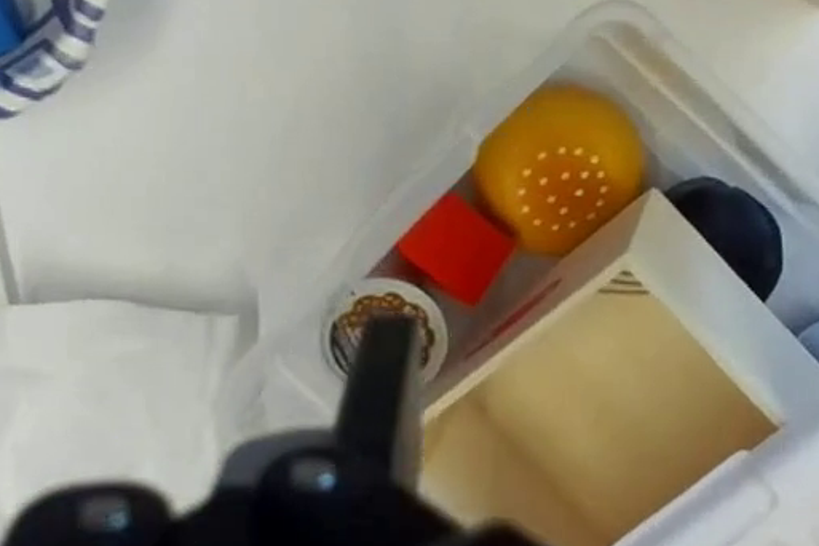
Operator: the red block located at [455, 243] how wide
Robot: 3.7 centimetres
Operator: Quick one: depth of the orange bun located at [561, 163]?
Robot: 46.1 centimetres
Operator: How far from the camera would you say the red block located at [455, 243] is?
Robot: 45.3 centimetres
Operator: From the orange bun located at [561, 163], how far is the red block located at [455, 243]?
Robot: 5.2 centimetres
